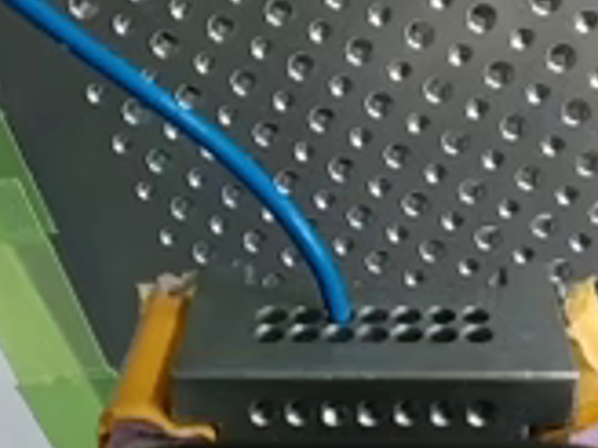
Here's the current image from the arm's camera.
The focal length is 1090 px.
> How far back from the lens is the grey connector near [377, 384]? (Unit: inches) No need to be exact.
Roughly 4 inches.
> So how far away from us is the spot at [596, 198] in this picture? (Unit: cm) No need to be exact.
Roughly 36 centimeters.
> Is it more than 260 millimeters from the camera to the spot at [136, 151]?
Yes.
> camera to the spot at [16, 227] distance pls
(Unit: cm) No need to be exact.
Roughly 41 centimeters.
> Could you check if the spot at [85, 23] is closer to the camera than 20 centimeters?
No.
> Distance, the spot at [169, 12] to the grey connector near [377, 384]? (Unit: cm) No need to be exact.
Roughly 26 centimeters.
